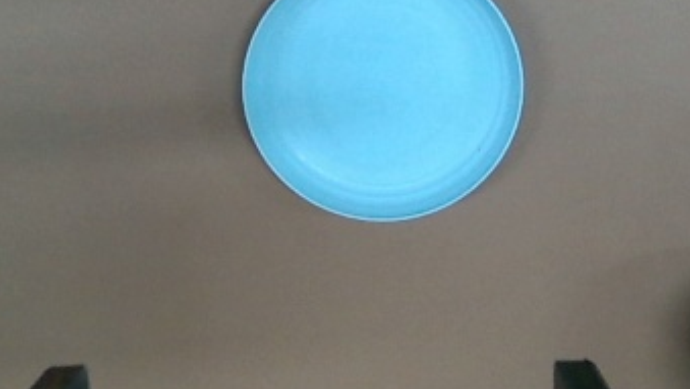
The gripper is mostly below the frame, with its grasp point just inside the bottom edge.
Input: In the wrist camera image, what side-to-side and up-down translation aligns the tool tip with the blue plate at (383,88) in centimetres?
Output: You'd go 1.9 centimetres right and 1.0 centimetres up.
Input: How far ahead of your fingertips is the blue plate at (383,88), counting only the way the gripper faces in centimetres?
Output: The blue plate at (383,88): 42.0 centimetres.
